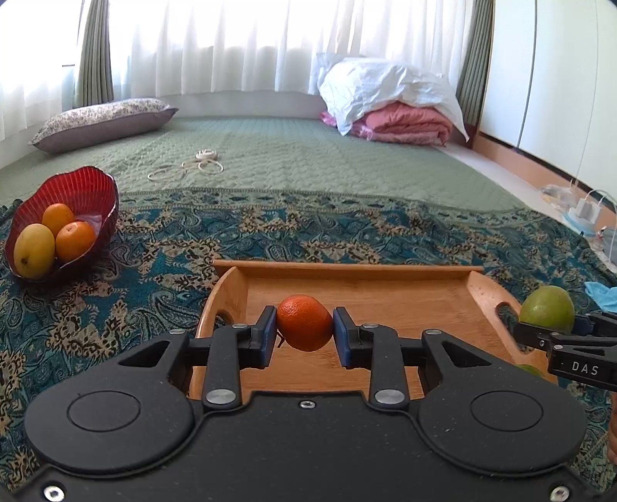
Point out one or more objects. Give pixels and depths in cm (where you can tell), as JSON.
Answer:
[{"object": "folded pink blanket", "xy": [405, 126], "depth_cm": 119.2}, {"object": "wooden tray", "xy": [347, 268], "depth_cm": 35.1}, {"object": "teal paisley cloth", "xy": [154, 270], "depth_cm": 33.0}, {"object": "yellow mango", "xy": [33, 250]}, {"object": "green quilt", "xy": [308, 154], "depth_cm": 88.3}, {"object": "white pillow", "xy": [385, 89], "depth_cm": 116.7}]

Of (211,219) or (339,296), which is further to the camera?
(211,219)

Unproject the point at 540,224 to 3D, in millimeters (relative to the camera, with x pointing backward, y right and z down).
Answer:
(-620, 667, -55)

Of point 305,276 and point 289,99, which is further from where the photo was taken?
point 289,99

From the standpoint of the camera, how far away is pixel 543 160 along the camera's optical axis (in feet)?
3.181

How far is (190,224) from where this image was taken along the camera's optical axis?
43.9cm

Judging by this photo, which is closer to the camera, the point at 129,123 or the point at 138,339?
the point at 138,339

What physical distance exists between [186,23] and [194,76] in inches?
12.97

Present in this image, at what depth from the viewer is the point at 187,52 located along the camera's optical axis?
3.961 feet

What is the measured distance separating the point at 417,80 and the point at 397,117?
261mm

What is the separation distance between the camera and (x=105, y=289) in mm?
290

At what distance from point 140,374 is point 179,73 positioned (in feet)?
5.493

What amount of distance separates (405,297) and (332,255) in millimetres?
125

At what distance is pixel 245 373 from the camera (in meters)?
0.230

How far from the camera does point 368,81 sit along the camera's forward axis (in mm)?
1166

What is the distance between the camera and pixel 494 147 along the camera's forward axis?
1.331m

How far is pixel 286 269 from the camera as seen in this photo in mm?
340

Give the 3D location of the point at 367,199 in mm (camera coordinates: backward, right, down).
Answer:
(-593, 128, -93)
